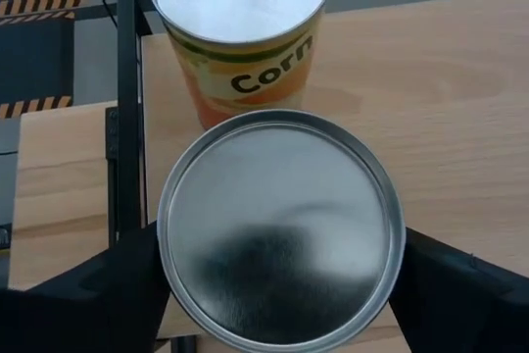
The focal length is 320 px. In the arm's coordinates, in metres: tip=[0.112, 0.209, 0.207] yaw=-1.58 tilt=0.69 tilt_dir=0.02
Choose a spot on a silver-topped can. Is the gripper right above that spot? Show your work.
Silver-topped can: pixel (279, 227)
Going straight down, the gripper lands at: (279, 234)
Offset right in the image ≈ -0.002 m
Offset up in the image ≈ -0.003 m
Image right, in the arm's axes = (cos(yaw), sin(yaw)) = (cos(-1.58), sin(-1.58)) = (-0.009, -1.000)
Image up, in the arm's axes = (-sin(yaw), cos(yaw)) = (1.000, -0.009)
Move = offset right × image right + offset up × image up = -0.002 × (-0.009, -1.000) + (-0.003) × (1.000, -0.009) = (-0.003, 0.002) m
New position = tip + move = (0.112, 0.209) + (-0.003, 0.002) = (0.109, 0.211) m
Distance to move = √((-0.003)² + 0.002²) = 0.004 m
Lined up (within 0.02 m)? 0.004 < 0.02, so yes
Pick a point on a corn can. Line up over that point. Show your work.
Corn can: pixel (239, 49)
Going straight down, the gripper lands at: (279, 234)
Offset right in the image ≈ -0.014 m
Offset up in the image ≈ 0.055 m
Image right, in the arm's axes = (cos(yaw), sin(yaw)) = (cos(-1.58), sin(-1.58)) = (-0.009, -1.000)
Image up, in the arm's axes = (-sin(yaw), cos(yaw)) = (1.000, -0.009)
Move = offset right × image right + offset up × image up = -0.014 × (-0.009, -1.000) + 0.055 × (1.000, -0.009) = (0.055, 0.014) m
New position = tip + move = (0.112, 0.209) + (0.055, 0.014) = (0.167, 0.223) m
Distance to move = √(0.055² + 0.014²) = 0.057 m
Lined up already (within 0.02 m)? 0.057 ≥ 0.02, so no
